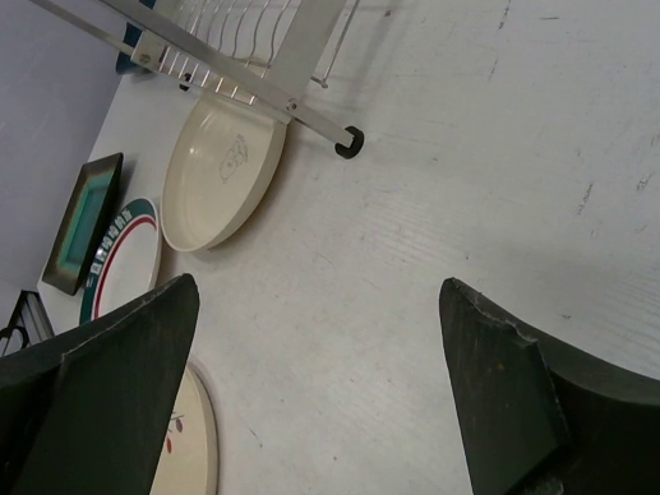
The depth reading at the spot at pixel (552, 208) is 239 mm.
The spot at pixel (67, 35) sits 896 mm from the camera.
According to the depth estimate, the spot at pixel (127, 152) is 771 mm from the camera.
